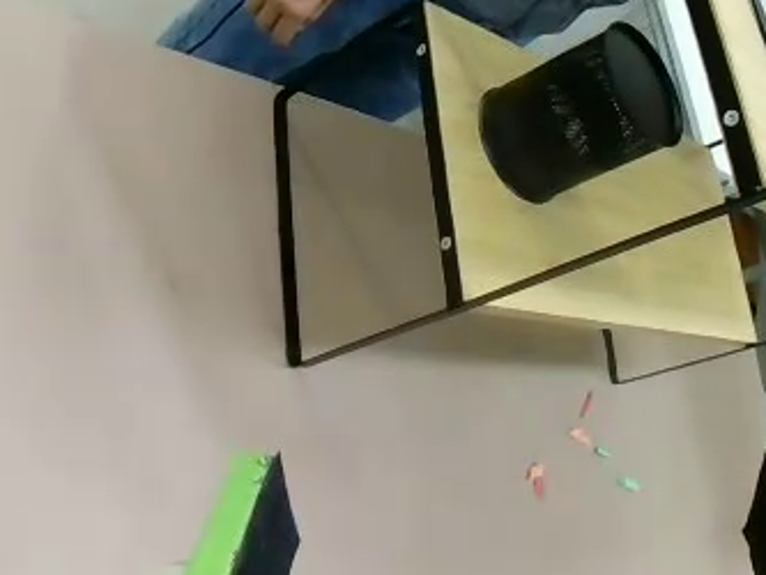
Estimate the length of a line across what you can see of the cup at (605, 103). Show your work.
Physical size ≈ 12.2 cm
Edge pixels: (489, 162), (668, 72)
Size in pixels = sqrt((668 - 489)^2 + (162 - 72)^2) = 200 px
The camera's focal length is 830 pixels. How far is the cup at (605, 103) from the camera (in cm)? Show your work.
Distance = focal length * physical size / size in pixels = 830 * 12.2 / 200 = 50.6 cm
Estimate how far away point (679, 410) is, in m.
0.918
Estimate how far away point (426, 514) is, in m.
0.593
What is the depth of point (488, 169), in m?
0.509
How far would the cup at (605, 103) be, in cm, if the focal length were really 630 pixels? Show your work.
Distance = focal length * physical size / size in pixels = 630 * 12.2 / 200 = 38.4 cm
